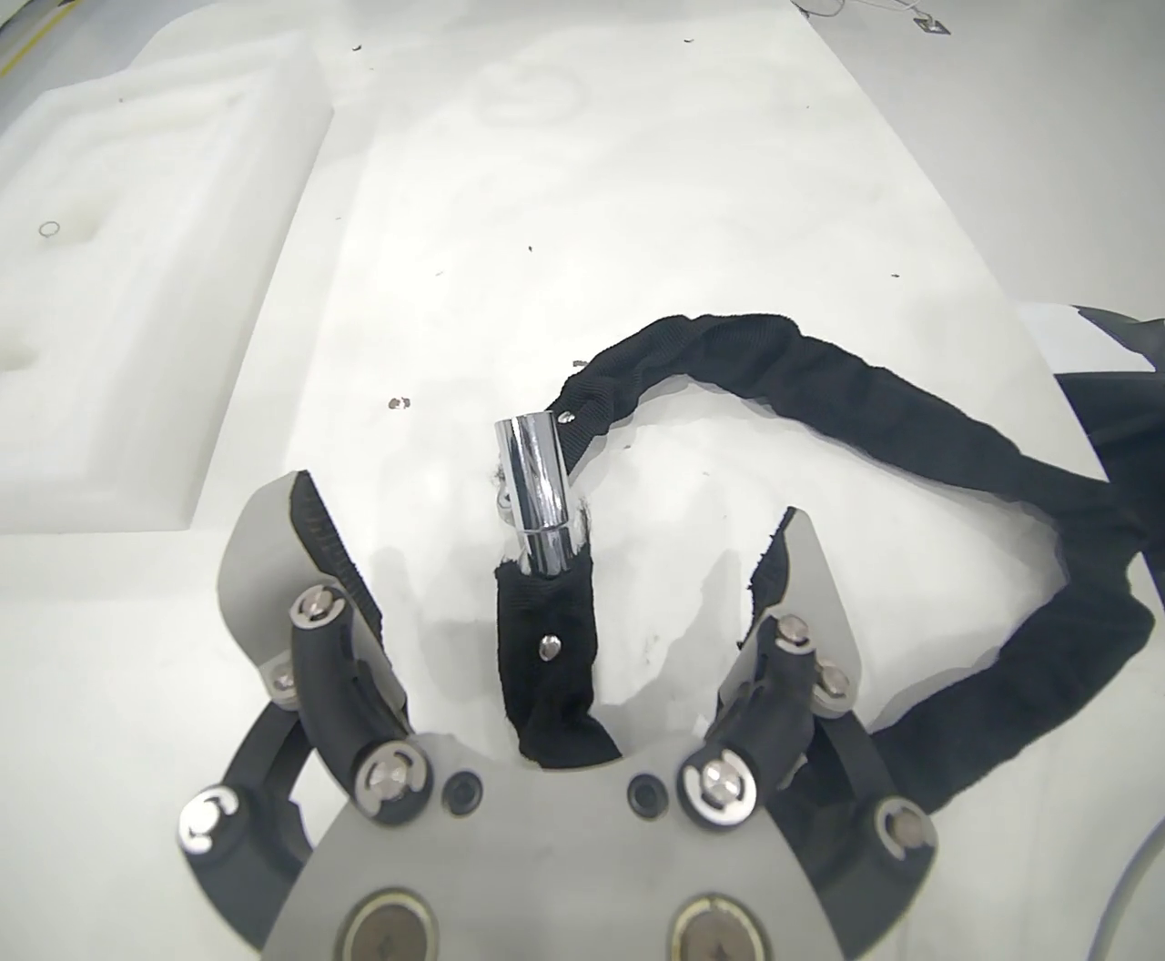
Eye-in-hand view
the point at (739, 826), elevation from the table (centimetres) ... 8.2
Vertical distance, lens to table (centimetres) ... 15.0
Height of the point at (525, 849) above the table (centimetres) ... 8.5
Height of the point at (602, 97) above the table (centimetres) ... 0.0
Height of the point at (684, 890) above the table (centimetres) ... 8.6
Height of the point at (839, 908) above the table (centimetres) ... 8.0
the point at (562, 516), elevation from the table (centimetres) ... 3.3
